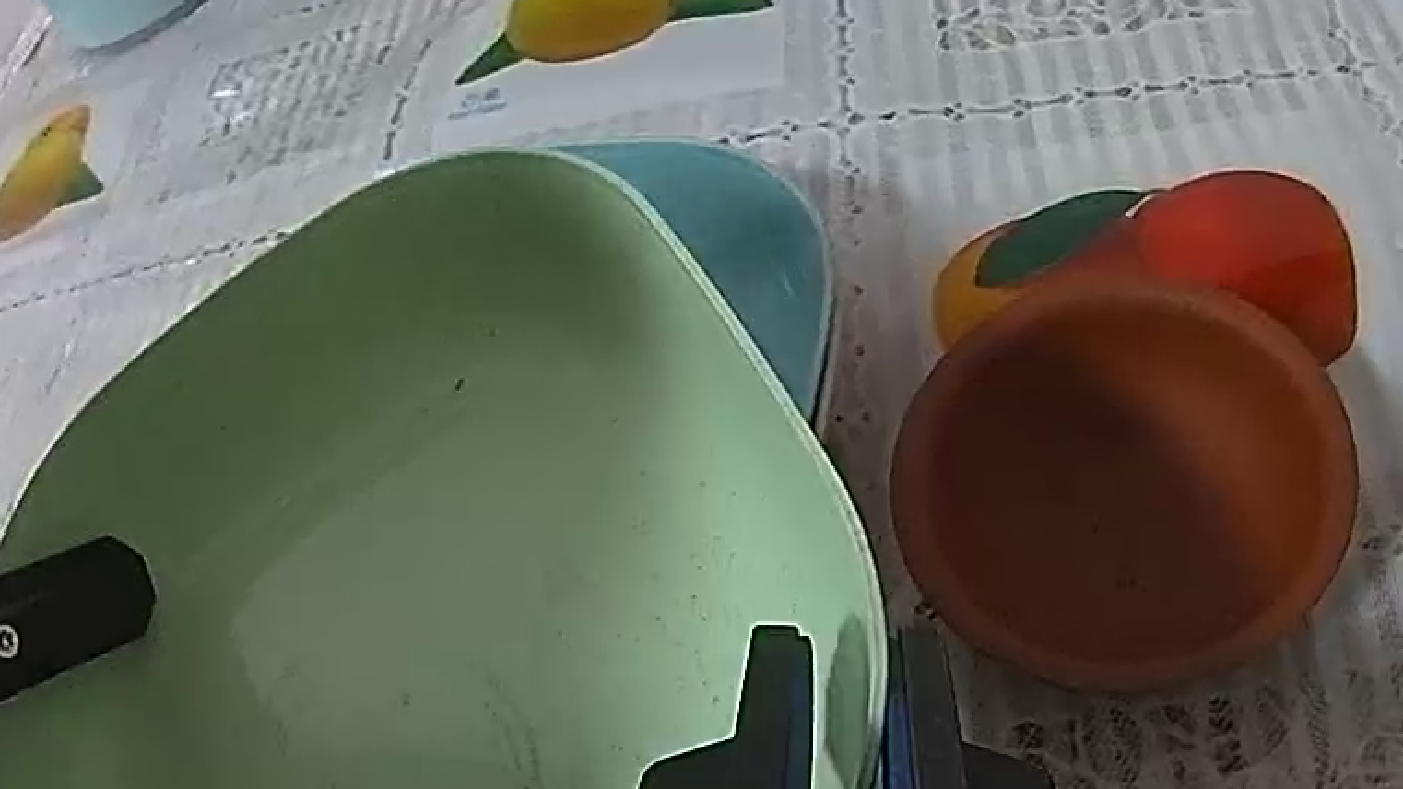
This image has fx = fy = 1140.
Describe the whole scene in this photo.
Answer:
A large light green container sits on top of a blue one, with a round reddish-brown bowl to their right. They are on a whitish lace-patterned cloth decorated with pictures of colourful fruit. Dark gripper fingers reach in from the bottom, one on each side of the green container's rim, and another black object juts in from the left.
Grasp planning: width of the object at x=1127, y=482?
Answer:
7 cm
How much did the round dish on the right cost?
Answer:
Can't tell from the photo
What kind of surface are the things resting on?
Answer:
A whitish, lace-patterned tablecloth with fruit pictures
